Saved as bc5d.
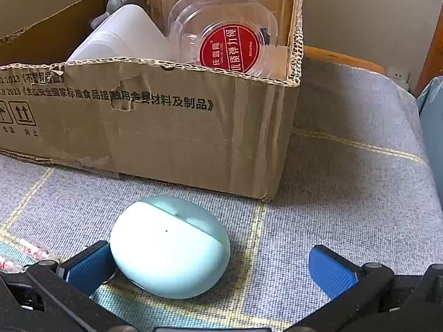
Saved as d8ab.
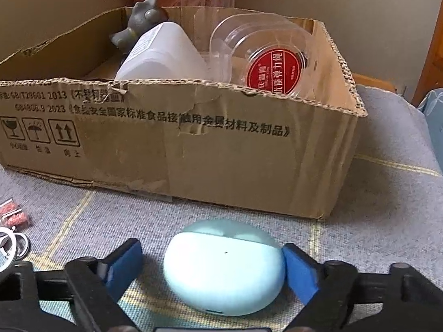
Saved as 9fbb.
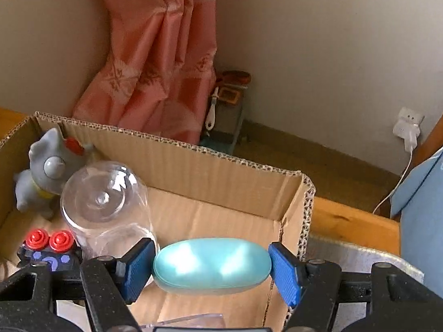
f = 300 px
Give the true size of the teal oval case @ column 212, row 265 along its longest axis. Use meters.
Around 0.050m

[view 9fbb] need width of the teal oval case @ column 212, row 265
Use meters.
Around 0.024m

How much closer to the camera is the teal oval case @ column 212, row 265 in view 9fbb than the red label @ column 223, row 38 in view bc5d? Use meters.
0.070m

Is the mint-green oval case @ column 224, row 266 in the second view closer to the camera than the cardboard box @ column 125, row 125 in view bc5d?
Yep

